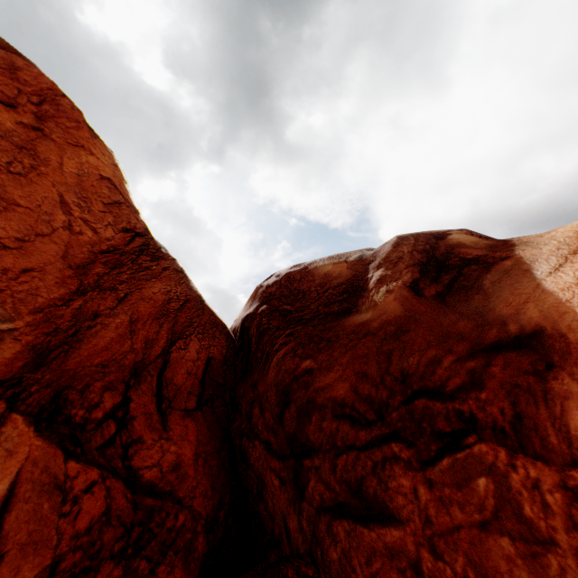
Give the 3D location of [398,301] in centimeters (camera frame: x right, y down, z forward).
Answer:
(312, 35, 823)

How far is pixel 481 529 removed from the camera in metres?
4.69

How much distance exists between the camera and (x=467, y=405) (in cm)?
561

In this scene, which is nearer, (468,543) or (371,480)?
(468,543)

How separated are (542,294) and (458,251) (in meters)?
2.89

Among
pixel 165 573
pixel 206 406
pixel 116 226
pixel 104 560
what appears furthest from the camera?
pixel 206 406

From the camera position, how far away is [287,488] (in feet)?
25.9

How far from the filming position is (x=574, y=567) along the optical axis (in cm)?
396

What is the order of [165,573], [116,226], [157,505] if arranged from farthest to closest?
[116,226] > [157,505] > [165,573]

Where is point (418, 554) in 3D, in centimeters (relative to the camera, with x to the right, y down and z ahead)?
(235, 481, 524)

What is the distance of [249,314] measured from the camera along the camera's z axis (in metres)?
13.0

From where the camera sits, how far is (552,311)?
584 cm

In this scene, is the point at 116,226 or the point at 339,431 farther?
the point at 116,226

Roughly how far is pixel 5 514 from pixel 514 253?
11.7 m

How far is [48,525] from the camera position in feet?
16.6

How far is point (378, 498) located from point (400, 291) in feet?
16.5

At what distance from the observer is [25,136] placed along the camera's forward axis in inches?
335

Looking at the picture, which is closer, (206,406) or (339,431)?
(339,431)

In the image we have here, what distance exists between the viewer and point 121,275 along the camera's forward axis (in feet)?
31.1

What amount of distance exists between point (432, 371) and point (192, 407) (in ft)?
24.4

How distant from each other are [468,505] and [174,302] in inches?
388

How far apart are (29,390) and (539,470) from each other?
30.8 ft

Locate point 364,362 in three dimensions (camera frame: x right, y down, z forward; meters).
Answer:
(2.00, 1.95, 7.67)
